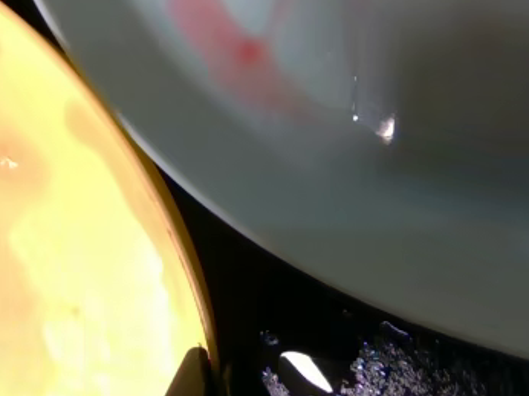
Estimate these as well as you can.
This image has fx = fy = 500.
Tell me how far the end effector's fingertips are from the smeared mint plate at (453, 127). 2.6 in.
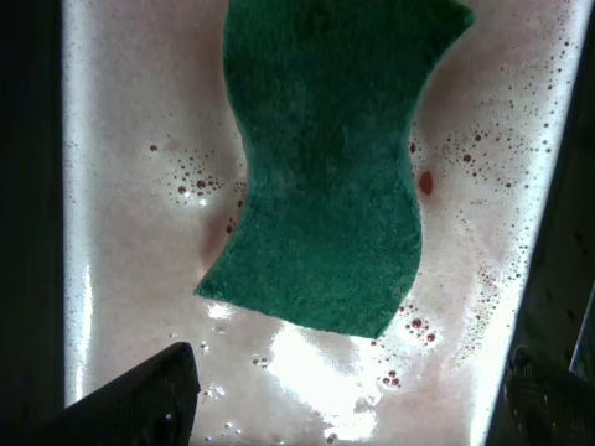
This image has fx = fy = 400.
Tell me how far the end effector's fingertips are from the sponge at (319, 160). 2.4 in.
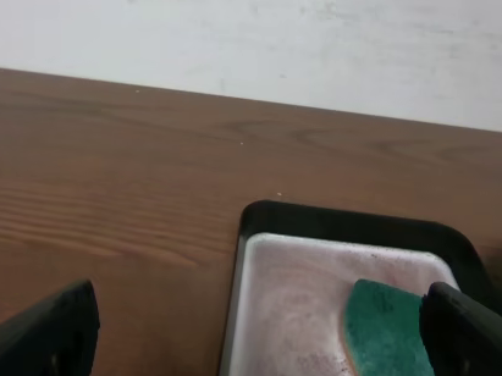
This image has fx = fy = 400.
Tell me how far the end effector's fingertips are from the silver tray at (260, 337). 7.0 in.
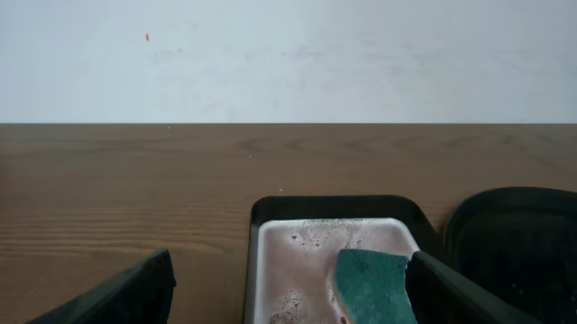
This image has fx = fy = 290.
Tell me how far the end effector's fingertips are from the rectangular silver tray at (334, 205). 9.8 in.
